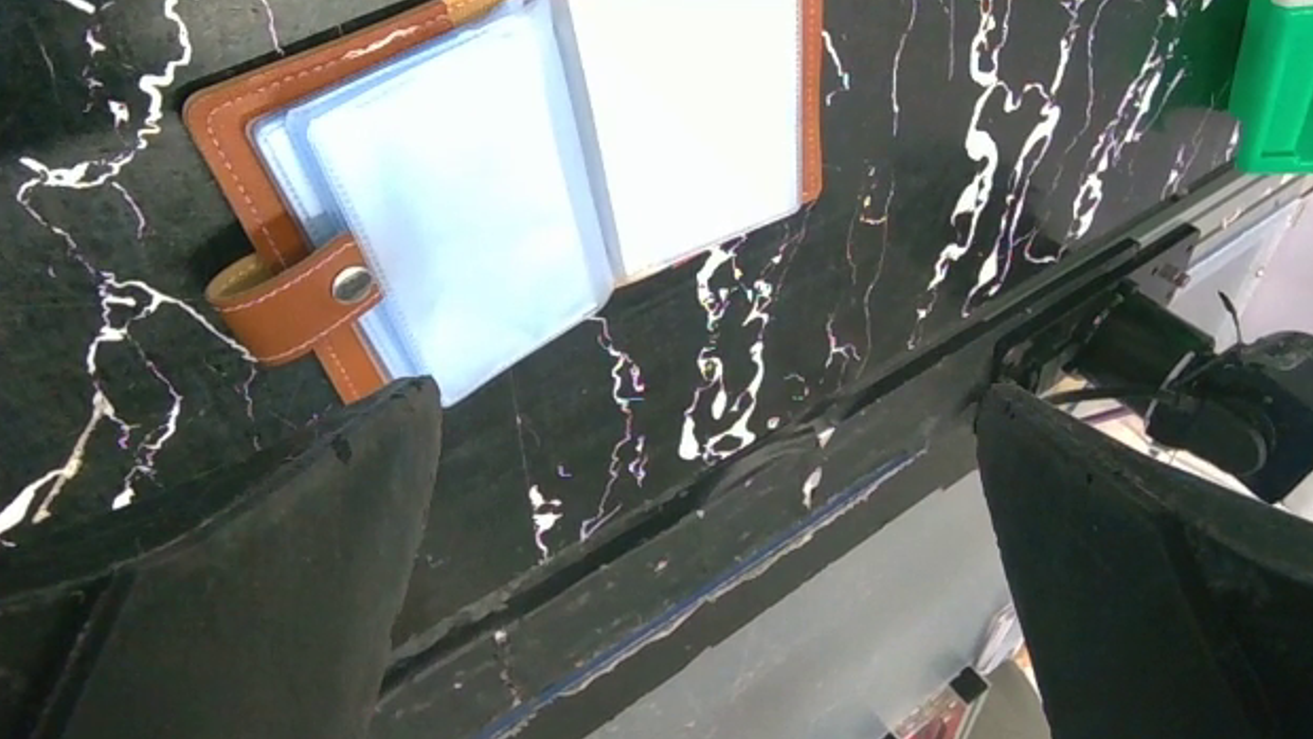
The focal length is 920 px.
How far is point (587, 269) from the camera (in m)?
0.257
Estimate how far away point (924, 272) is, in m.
0.406
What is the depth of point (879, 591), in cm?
59.8
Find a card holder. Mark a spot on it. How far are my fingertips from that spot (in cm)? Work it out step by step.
Where the fingertips would meet: at (703, 395), depth: about 14.9 cm
Card holder: at (475, 161), depth: about 21.3 cm
Ahead = object depth - fingertip depth = 21.3 - 14.9 = 6.4 cm
Right of the fingertips: about -5.4 cm
Down from the fingertips: about -4.7 cm
Distance = sqrt(ahead^2 + right^2 + down^2) = sqrt(6.4^2 + (-5.4)^2 + (-4.7)^2) = 9.6 cm
